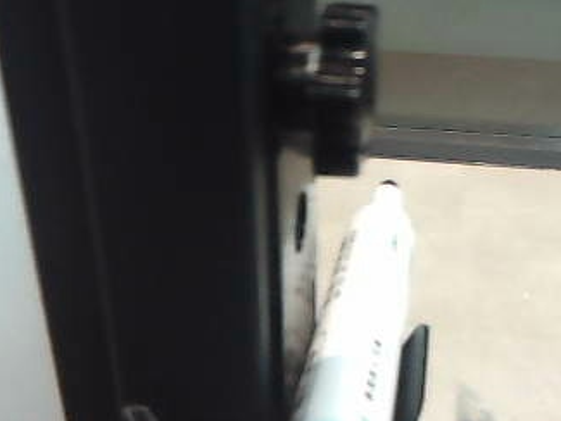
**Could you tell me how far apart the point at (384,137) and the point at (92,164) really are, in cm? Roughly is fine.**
179 centimetres

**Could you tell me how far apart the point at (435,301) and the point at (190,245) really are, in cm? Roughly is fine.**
137 centimetres

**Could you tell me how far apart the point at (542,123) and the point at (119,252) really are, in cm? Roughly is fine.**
181 centimetres

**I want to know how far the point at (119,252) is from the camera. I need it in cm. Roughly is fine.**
10 centimetres

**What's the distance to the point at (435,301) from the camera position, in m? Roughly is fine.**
1.42 metres

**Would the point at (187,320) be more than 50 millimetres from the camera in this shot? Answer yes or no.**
yes

